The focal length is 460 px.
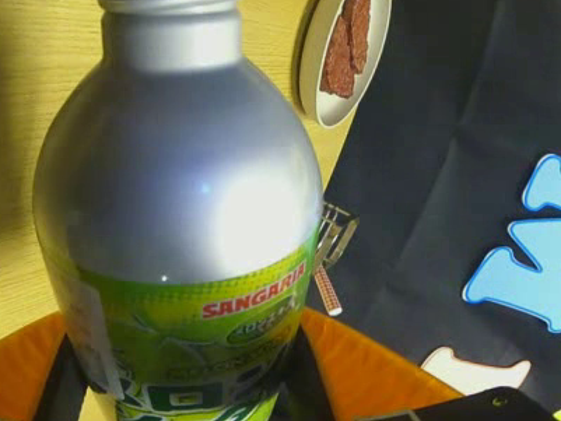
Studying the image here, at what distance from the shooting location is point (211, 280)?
8.3 centimetres

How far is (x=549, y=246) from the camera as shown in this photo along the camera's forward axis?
72.4cm

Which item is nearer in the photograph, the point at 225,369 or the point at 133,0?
the point at 133,0

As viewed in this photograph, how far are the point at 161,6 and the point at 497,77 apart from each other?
29.23 inches

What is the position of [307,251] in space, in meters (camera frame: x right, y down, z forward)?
(0.006, 0.010, 0.099)

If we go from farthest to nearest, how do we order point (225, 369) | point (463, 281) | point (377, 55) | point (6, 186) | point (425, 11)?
point (463, 281), point (425, 11), point (377, 55), point (6, 186), point (225, 369)

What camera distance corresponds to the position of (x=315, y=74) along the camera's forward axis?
401mm

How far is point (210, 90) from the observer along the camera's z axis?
7.8 centimetres

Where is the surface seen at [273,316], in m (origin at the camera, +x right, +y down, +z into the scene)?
(-0.001, 0.028, 0.101)

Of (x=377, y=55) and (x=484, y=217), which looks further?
(x=484, y=217)

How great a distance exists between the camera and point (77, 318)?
3.74 inches

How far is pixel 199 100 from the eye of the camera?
7.7 centimetres

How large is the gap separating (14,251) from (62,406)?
0.579 feet

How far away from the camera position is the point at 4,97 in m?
0.185

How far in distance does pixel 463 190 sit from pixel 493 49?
274 mm

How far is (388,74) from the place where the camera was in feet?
2.417

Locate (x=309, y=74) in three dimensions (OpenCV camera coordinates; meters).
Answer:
(0.030, -0.141, 0.406)

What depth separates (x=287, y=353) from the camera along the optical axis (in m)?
0.127

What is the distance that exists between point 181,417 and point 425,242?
0.750 meters

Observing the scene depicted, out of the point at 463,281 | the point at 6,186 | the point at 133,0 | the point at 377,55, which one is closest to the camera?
the point at 133,0

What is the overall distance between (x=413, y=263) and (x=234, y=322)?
30.82 inches

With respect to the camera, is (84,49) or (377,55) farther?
(377,55)

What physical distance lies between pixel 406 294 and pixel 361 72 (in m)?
0.513
